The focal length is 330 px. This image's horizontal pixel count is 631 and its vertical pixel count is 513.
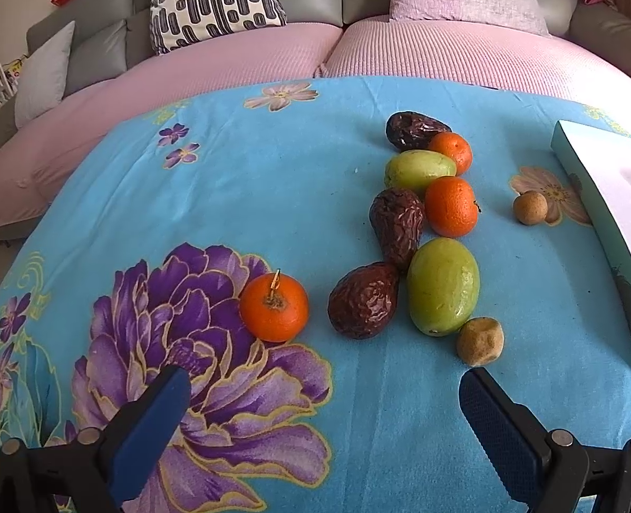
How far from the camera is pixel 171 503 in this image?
116 millimetres

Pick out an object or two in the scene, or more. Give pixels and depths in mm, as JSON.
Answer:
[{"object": "blue floral cloth", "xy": [317, 428], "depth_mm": 138}]

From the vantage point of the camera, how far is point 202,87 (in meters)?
0.48

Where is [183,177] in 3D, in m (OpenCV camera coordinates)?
(-0.124, -0.075, 0.281)

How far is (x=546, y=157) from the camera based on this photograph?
239 mm

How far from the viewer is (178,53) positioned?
66.0cm

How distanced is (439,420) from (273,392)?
83 millimetres

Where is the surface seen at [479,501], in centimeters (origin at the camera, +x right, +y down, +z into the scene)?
(7.4, 10.9, 10.0)

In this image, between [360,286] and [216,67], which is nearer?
[360,286]

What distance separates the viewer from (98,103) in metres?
0.59

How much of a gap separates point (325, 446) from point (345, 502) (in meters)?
0.03

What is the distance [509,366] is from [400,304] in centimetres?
7.0

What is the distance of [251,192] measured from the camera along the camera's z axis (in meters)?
0.25

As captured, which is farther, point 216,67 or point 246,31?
point 246,31

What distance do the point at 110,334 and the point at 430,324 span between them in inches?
7.83

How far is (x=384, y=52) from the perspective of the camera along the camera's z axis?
44.5 cm

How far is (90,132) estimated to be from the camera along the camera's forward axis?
1.762ft

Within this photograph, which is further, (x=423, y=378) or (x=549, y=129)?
(x=549, y=129)
